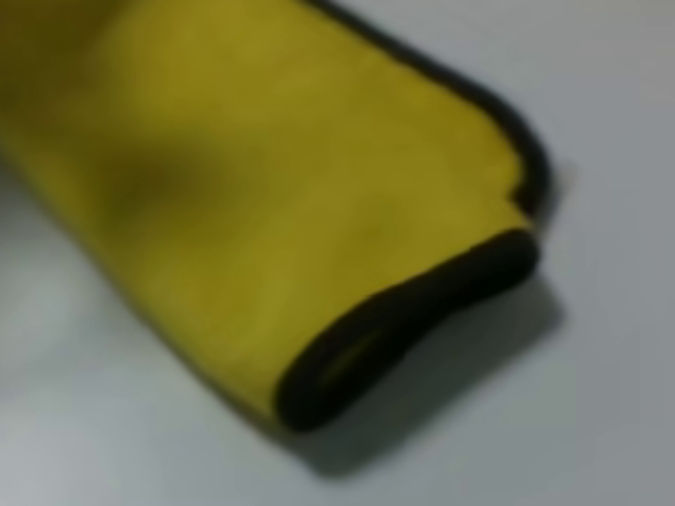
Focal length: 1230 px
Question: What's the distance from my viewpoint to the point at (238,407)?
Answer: Approximately 424 millimeters.

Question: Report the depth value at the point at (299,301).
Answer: Approximately 417 millimeters.

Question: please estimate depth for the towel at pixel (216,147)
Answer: I'd say 466 millimeters.

